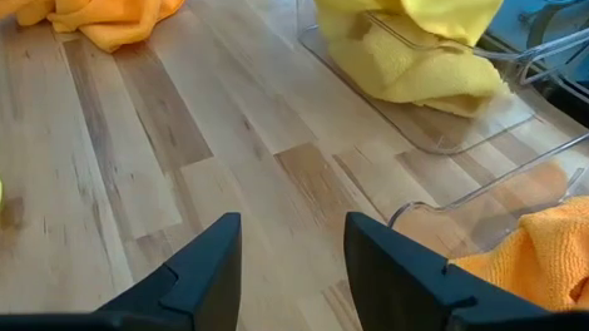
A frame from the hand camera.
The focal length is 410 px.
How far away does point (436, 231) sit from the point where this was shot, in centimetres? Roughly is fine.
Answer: Depth: 30 cm.
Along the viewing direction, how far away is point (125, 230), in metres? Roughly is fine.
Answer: Around 0.28 m.
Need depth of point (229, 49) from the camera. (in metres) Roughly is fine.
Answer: Roughly 0.44 m.
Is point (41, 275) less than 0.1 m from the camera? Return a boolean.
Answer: False
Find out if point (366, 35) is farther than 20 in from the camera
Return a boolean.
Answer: False
